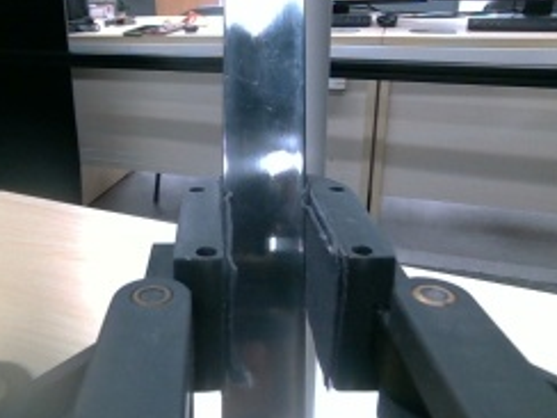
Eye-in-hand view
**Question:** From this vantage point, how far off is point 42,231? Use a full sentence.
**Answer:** The distance from the camera to point 42,231 comes out to 59cm.

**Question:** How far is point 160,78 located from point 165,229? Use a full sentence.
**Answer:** The 3D distance between point 160,78 and point 165,229 comes to 115cm.

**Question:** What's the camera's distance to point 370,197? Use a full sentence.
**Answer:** Point 370,197 is at a depth of 164cm.

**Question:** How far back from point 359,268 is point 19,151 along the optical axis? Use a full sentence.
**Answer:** The camera's distance to point 19,151 is greater than its distance to point 359,268 by 137cm.

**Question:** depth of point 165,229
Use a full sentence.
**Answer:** Point 165,229 appears at a camera distance of 60cm.

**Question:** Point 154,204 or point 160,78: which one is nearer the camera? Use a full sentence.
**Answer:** Comparing point 154,204 with point 160,78, the nearer to the camera is point 160,78.

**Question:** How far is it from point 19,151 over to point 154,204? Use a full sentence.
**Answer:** The vector from point 19,151 to point 154,204 has a length of 68cm.

